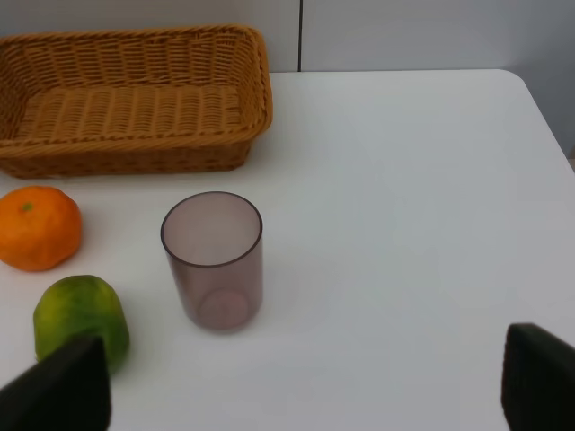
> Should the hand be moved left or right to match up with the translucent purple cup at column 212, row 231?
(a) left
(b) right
(a)
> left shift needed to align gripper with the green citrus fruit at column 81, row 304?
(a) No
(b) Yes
(b)
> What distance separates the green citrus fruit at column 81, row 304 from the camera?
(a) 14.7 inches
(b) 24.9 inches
(a)
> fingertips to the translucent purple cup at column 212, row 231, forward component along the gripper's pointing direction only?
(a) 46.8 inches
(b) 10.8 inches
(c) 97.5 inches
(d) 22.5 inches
(b)
